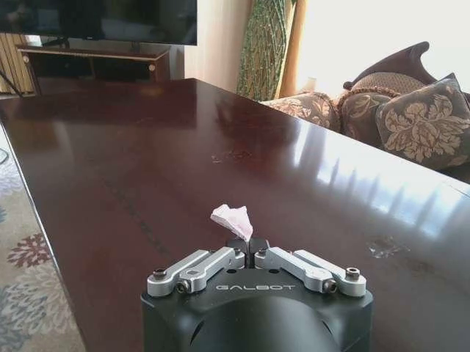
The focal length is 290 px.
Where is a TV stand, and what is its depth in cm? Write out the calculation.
Location: (76, 61)
Endpoints: (27, 69), (168, 52)
Span in the image = √((168 - 27)² + (69 - 52)²) = 142 px
Actual span ≈ 104.5 cm
Depth = focal length × actual span / span in the image = 290 × 104.5 / 142 = 213.4 cm
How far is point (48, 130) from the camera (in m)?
0.430
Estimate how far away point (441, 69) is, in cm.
179.5
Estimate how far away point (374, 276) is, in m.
0.233
